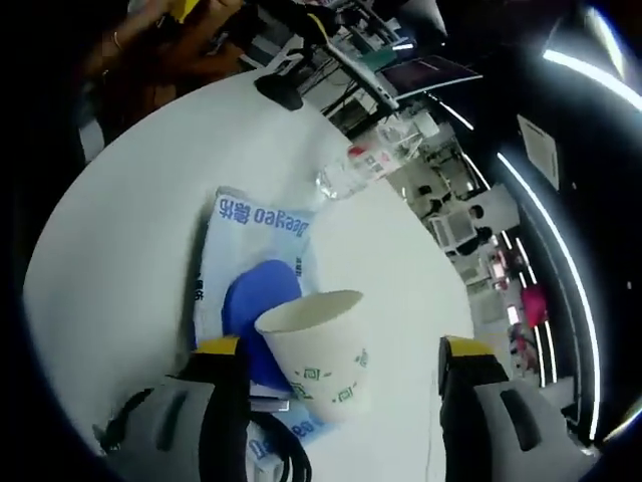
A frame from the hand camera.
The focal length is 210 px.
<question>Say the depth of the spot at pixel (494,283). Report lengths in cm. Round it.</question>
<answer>About 292 centimetres.</answer>
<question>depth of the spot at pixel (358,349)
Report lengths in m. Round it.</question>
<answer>Looks like 0.11 metres.</answer>
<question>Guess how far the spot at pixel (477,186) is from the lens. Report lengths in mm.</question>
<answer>The depth is 4096 millimetres.</answer>
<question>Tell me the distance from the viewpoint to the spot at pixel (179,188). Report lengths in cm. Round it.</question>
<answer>Depth: 14 centimetres.</answer>
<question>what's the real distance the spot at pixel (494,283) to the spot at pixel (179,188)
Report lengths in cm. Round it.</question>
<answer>Around 396 centimetres, point to point.</answer>
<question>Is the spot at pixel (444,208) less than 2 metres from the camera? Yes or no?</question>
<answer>No</answer>
